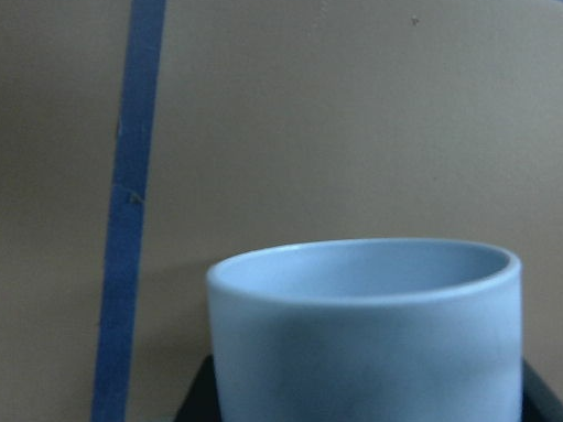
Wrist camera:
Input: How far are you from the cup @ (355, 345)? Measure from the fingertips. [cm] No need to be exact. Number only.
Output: 6
